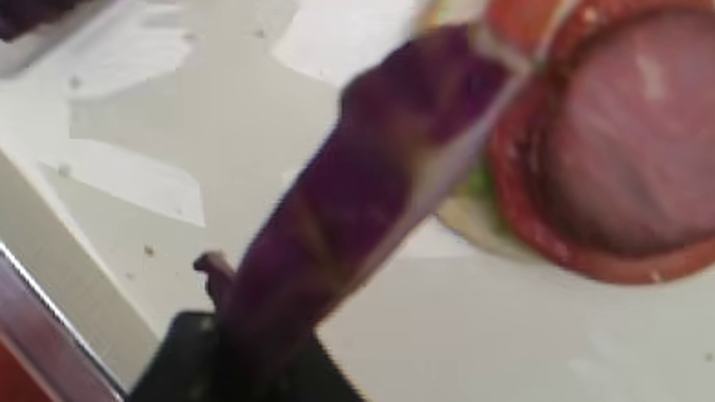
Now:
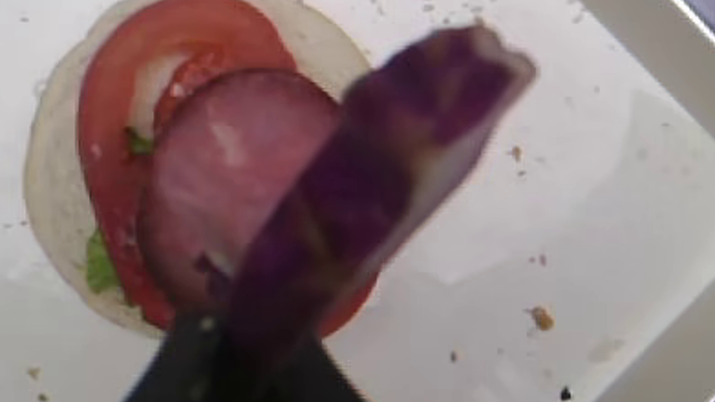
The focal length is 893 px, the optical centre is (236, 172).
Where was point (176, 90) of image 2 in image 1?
[589, 15]
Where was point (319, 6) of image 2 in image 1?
out of view
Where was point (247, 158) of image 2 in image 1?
[668, 94]
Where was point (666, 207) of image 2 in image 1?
out of view
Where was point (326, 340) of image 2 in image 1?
[641, 289]
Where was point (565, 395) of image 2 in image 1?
out of view
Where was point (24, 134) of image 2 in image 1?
[397, 36]
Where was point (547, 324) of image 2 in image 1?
out of view
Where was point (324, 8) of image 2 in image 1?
out of view
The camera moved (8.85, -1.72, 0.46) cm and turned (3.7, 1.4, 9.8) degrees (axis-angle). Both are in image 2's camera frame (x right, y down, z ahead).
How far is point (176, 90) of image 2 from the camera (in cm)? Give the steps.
Same point in image 1: (589, 15)
Lens distortion: small
Without the rotation = (589, 15) rotated by (-3.7, -1.4, -9.8) degrees = (534, 20)
Disparity in x = 534 - 176 = 358 px
Pixels from centre = 534 - 236 = 298 px
Depth = (focal length * move right - pixels from centre * move ahead) / disparity = (893 * 8.85 - 298 * 0.46) / 358 = (7903.05 - 137.08) / 358 = 7765.97 / 358 = 21.7 cm
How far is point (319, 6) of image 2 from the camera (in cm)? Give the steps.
Same point in image 1: out of view, so can't triangulate
Depth ≈ 23.8 cm
